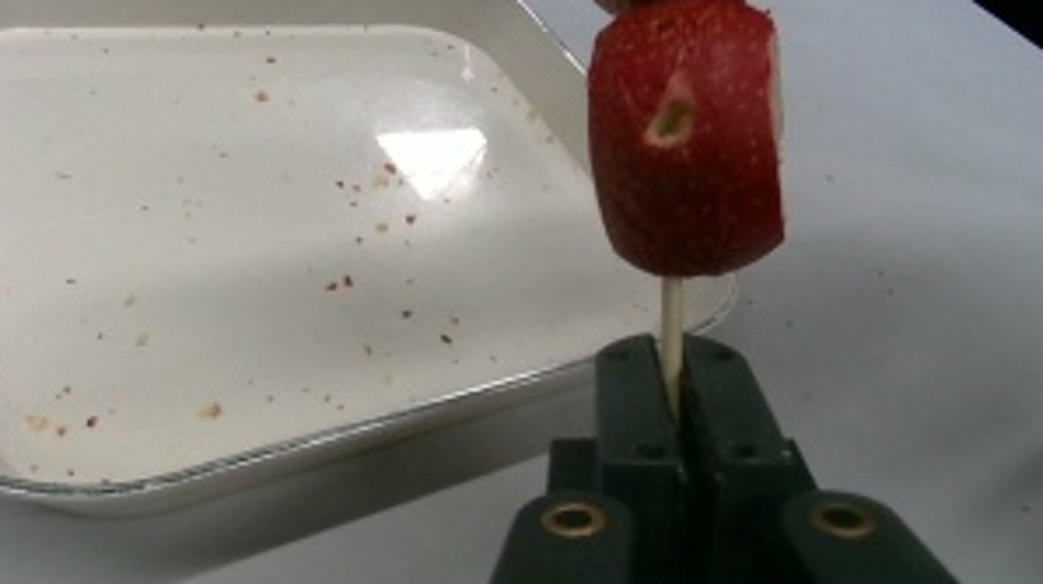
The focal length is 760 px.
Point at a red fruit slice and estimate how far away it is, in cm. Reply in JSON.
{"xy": [684, 99], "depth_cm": 7.5}
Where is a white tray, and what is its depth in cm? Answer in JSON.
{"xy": [236, 257], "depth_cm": 14.8}
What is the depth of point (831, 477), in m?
0.160
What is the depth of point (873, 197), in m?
0.244
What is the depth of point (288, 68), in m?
0.194
